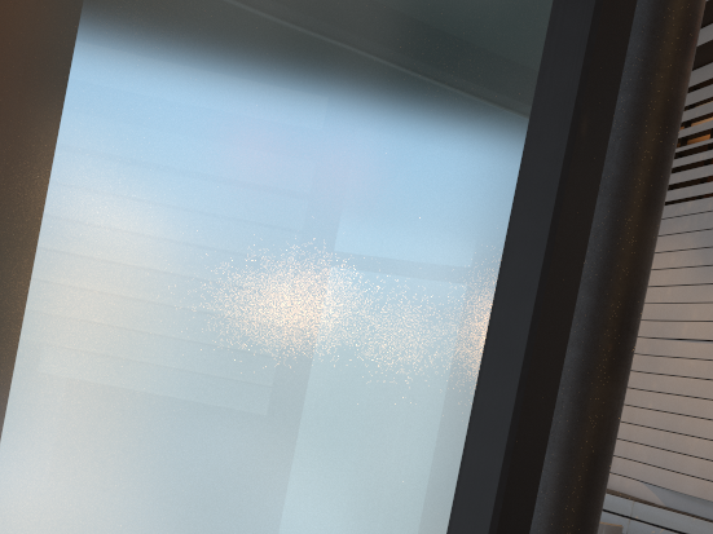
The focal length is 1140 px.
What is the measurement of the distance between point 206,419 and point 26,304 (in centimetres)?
17

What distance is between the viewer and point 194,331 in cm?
75

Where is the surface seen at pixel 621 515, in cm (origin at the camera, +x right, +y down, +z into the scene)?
(257, 242, 1127)

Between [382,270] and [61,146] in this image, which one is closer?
[382,270]

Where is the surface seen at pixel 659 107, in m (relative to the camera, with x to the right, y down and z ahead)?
(1.32, -0.69, 5.28)

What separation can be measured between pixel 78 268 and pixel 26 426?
12 centimetres

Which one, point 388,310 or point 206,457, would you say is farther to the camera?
point 206,457

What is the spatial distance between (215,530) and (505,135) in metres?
0.30

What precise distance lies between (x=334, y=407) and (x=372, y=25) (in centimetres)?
24

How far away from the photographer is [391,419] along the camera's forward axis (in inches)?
26.5

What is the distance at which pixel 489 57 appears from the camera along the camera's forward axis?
2.24ft

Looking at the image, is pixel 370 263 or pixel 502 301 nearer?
pixel 502 301

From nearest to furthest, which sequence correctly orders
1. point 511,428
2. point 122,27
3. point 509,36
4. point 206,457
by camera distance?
point 511,428 < point 509,36 < point 206,457 < point 122,27

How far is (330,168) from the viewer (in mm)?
724

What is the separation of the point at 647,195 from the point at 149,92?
4.68 metres

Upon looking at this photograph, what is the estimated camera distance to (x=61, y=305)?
795 millimetres

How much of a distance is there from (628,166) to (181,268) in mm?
4697

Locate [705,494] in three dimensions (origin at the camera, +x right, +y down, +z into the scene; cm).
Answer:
(312, 206, 1052)

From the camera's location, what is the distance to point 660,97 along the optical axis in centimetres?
528

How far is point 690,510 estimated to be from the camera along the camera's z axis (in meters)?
10.8

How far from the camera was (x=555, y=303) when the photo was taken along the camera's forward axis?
63 cm

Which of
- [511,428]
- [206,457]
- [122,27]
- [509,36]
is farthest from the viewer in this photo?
[122,27]

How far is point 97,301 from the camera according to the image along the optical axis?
2.58 feet
